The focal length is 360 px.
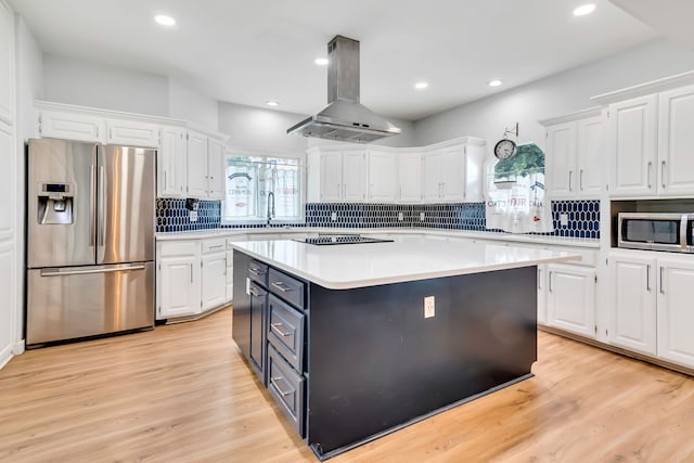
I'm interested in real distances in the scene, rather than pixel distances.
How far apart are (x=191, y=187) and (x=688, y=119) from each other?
4.49 m

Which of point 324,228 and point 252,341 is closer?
point 252,341

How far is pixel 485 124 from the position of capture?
4930 mm

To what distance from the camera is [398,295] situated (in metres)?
1.93

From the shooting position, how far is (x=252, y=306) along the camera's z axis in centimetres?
255

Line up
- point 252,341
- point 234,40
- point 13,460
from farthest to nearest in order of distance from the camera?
point 234,40
point 252,341
point 13,460

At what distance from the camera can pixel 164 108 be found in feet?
13.6

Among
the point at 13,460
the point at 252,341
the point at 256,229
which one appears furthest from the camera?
the point at 256,229

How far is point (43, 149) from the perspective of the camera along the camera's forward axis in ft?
10.2

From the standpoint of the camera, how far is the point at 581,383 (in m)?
2.51

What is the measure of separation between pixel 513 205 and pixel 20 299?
5.11 metres

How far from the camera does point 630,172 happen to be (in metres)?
2.90

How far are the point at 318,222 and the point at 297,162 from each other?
0.99m

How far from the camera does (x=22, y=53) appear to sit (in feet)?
9.83

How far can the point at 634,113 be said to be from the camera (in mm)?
2857

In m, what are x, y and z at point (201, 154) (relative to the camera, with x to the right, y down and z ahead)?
(-1.71, -0.90, 4.26)

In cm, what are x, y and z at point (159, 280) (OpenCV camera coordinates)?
(-188, 49, 367)

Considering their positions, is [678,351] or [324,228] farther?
[324,228]

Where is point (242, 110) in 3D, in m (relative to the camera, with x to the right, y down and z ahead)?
(-1.48, -1.72, 5.15)

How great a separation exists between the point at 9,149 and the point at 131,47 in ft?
4.58

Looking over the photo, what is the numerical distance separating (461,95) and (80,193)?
4469 millimetres

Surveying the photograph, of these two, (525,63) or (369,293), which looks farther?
(525,63)

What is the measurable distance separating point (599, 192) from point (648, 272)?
0.90 m
